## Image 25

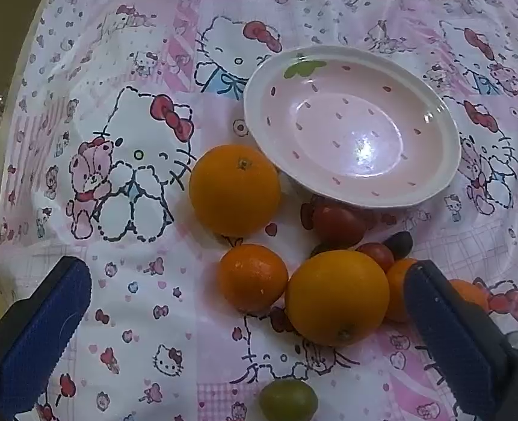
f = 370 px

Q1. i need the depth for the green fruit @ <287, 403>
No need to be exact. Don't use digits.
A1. eighteen centimetres

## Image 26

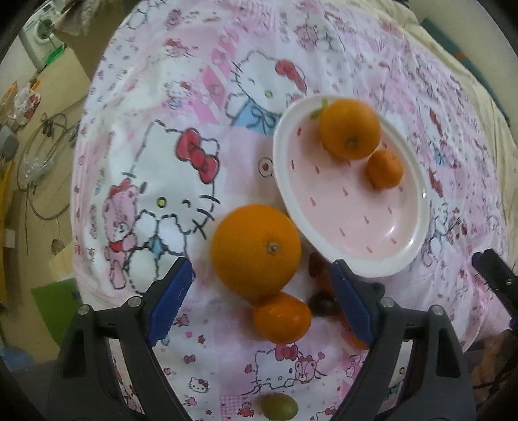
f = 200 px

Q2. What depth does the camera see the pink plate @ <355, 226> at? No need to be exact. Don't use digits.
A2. eighteen centimetres

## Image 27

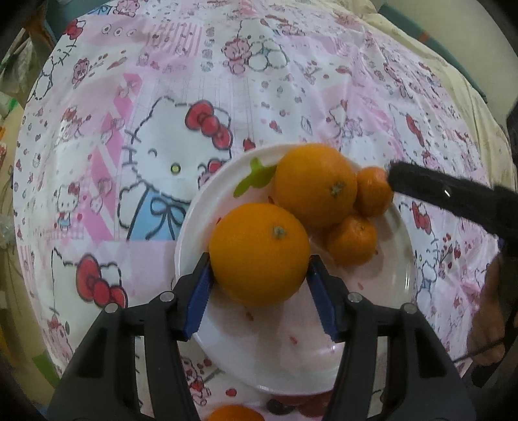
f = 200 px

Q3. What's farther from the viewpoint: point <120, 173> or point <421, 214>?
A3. point <421, 214>

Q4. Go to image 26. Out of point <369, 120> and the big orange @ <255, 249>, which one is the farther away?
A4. point <369, 120>

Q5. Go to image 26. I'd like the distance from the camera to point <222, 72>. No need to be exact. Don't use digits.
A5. seventeen centimetres

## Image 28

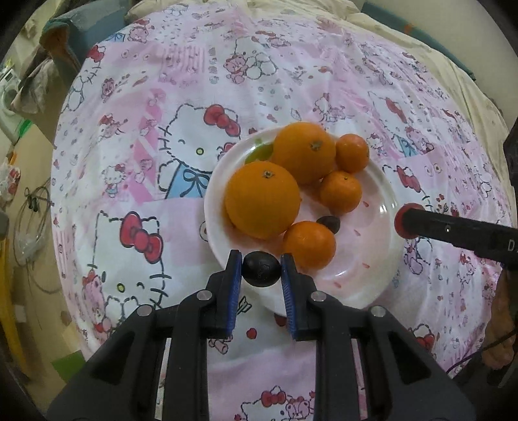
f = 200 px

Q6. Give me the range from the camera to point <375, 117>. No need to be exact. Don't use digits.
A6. twenty-five centimetres

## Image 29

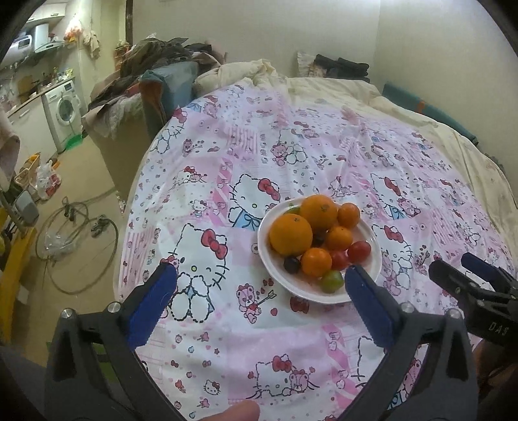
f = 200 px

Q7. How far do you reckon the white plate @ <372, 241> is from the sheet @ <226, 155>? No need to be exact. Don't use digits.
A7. thirty-three centimetres

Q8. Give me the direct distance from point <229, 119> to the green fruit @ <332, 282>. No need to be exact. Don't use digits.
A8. forty-eight centimetres

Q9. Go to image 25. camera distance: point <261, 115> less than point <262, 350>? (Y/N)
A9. N

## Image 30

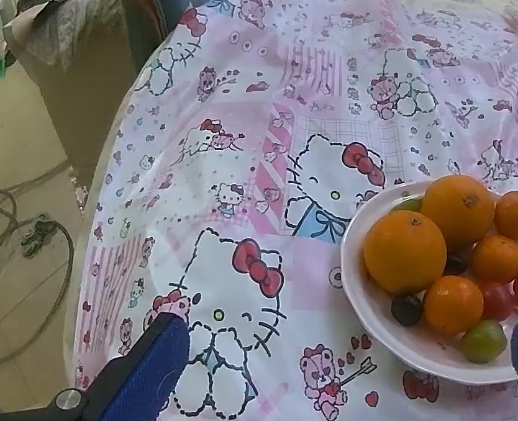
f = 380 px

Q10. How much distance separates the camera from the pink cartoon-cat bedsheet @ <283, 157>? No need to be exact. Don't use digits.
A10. thirty-five centimetres

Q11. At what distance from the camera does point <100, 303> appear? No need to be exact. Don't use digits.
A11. thirty-one centimetres

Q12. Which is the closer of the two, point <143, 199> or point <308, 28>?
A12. point <143, 199>

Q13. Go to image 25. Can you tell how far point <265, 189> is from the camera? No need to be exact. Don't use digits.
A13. twenty-four centimetres

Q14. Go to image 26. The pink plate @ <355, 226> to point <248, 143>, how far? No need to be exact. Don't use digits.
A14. thirteen centimetres

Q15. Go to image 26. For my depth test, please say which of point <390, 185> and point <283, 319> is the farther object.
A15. point <390, 185>

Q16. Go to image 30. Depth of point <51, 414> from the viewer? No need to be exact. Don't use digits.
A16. seven centimetres

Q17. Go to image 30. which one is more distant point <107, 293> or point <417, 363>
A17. point <107, 293>

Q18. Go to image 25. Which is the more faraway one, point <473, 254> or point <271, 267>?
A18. point <473, 254>

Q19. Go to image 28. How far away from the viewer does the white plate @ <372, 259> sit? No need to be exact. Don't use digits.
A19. seventeen centimetres

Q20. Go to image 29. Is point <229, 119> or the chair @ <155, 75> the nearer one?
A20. the chair @ <155, 75>

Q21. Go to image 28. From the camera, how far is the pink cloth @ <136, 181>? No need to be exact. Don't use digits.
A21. sixteen centimetres

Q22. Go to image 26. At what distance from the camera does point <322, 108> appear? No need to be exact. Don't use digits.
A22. nineteen centimetres

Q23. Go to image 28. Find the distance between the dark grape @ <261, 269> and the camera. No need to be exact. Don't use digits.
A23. eleven centimetres

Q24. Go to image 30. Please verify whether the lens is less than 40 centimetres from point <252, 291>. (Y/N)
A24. Y

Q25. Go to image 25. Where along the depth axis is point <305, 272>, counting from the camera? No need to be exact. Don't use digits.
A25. twenty-one centimetres

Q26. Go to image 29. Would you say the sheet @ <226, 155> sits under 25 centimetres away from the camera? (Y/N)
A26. N

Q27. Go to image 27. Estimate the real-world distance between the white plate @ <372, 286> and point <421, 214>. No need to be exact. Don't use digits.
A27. twelve centimetres

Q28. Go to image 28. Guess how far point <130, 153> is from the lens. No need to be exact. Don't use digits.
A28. seventeen centimetres

